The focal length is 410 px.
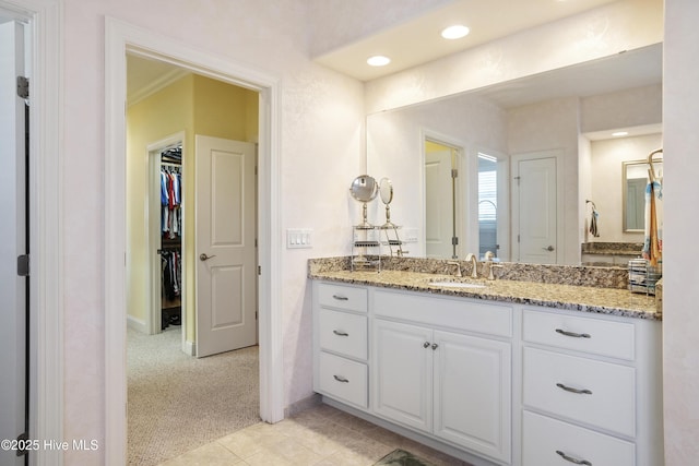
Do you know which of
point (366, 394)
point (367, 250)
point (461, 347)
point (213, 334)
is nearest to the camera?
point (461, 347)

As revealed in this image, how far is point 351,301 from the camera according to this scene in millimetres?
2426

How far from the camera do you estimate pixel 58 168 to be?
5.40 feet

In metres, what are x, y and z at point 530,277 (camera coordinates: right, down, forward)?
(1.02, 0.25, 2.29)

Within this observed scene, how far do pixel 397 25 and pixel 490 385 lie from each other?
1907 millimetres

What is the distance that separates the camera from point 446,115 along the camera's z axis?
2.63 metres

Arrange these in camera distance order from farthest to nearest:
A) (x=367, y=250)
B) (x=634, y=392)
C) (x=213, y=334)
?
(x=213, y=334) > (x=367, y=250) > (x=634, y=392)

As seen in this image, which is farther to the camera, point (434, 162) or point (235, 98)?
point (235, 98)

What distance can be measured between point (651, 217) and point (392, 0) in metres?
1.70

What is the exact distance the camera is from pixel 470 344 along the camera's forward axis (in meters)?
1.91

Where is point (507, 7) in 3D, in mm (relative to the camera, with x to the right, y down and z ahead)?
(775, -1111, 1995)

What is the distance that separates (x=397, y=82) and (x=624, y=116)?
4.65ft

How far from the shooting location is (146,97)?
14.4ft

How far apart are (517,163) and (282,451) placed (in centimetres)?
206

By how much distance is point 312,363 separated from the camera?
2691mm

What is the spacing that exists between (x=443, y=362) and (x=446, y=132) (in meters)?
1.46

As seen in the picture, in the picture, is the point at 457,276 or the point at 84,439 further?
the point at 457,276

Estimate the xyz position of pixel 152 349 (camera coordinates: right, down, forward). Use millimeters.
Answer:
(-1894, 1123, 3900)

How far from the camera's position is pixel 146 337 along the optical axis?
14.2 ft

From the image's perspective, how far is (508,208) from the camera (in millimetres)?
2412

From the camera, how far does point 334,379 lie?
8.35 feet

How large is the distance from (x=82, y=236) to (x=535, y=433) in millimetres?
2092

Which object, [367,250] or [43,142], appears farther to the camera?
[367,250]
